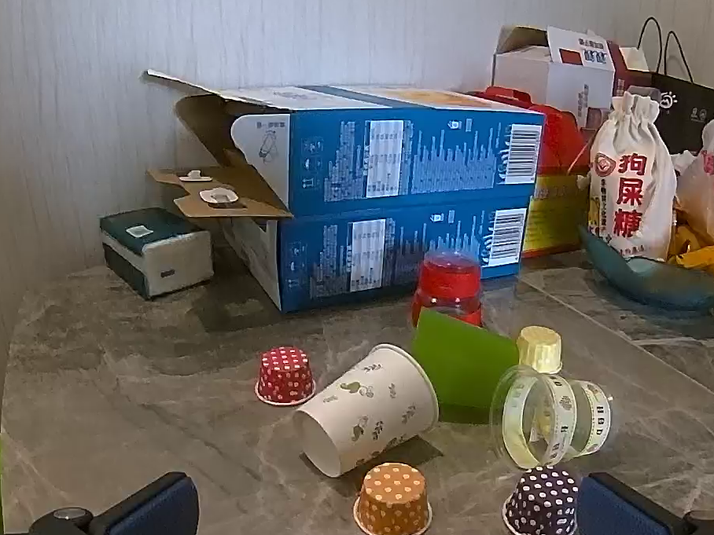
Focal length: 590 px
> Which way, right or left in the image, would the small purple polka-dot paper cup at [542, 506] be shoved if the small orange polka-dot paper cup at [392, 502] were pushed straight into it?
Right
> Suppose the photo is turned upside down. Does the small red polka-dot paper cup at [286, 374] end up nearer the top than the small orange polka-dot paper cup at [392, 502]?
No
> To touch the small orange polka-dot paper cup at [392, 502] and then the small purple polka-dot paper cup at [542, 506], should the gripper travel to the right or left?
Right
